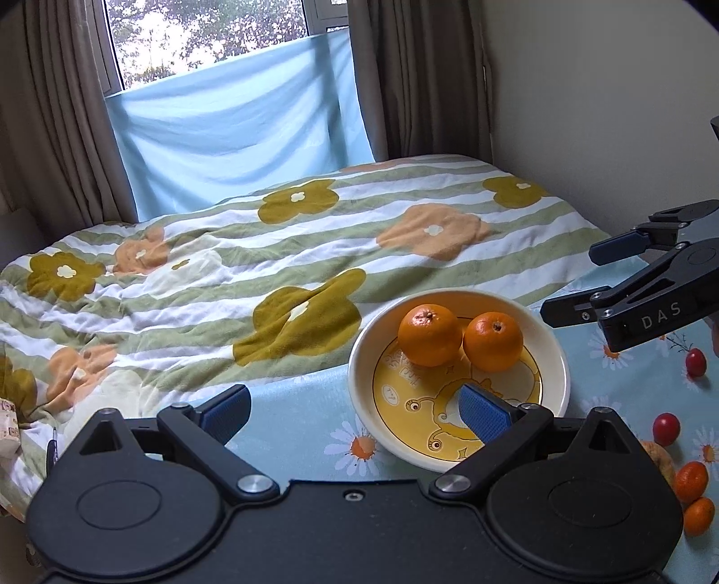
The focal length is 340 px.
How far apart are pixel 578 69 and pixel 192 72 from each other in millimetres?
1452

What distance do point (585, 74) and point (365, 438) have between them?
116.1cm

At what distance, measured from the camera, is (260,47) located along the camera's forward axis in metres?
1.067

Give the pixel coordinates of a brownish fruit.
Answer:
(659, 456)

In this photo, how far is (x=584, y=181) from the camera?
0.871 m

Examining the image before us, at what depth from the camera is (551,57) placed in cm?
73.3

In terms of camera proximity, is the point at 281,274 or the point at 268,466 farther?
the point at 281,274

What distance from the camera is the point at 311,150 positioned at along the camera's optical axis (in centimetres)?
139.8

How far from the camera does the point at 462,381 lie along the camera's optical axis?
297mm

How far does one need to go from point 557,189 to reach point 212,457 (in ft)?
4.351

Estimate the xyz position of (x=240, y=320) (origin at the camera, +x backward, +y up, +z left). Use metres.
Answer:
(-0.703, -0.019, 0.247)

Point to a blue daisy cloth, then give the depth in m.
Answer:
[305, 404], 0.313 m

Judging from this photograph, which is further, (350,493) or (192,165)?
(192,165)

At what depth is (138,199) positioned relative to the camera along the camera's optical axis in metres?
1.291

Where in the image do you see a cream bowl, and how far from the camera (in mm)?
(557,359), 266 mm

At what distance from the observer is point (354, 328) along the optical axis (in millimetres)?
620

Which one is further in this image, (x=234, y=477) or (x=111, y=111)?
(x=111, y=111)

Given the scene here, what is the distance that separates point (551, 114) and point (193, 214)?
4.378 feet

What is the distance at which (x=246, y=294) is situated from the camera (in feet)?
2.518

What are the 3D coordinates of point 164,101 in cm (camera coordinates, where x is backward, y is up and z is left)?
(-105.7, 90.0, 81.4)
